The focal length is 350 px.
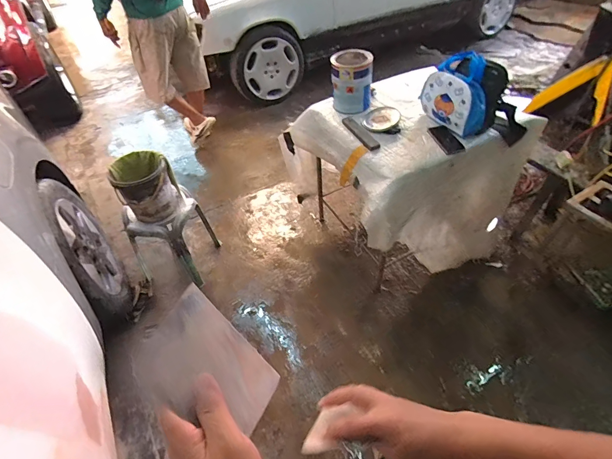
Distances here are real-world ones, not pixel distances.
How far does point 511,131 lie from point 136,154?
1.557 metres

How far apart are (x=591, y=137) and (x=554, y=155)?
0.647 ft

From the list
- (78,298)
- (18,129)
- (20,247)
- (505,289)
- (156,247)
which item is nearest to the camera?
(20,247)

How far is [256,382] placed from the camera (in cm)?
35.8

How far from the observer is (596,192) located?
4.357 feet

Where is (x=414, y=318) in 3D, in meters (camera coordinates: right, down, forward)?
(0.542, 0.443, 1.740)

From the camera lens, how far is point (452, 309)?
176.7 cm

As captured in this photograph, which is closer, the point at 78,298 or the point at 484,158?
the point at 78,298

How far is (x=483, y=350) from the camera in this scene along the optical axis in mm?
1657

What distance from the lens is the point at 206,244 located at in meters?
2.021

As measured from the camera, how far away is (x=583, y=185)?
1.625m

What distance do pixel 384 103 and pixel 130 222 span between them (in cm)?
127.7

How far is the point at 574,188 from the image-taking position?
166.2cm

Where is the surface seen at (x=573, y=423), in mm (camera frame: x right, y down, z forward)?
(1050, 762, 1371)

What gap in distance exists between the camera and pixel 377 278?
178.6 centimetres

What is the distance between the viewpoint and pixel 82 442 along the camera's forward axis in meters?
0.867

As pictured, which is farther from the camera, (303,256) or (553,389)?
(303,256)

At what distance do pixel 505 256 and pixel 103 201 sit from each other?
2.660m

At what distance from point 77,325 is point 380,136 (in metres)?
1.264

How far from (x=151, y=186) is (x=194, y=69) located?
145.8 cm

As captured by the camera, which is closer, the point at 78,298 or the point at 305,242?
the point at 78,298

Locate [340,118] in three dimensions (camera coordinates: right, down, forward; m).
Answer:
(0.144, -0.463, 1.462)

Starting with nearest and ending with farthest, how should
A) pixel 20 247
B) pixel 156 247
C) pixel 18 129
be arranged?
1. pixel 20 247
2. pixel 18 129
3. pixel 156 247
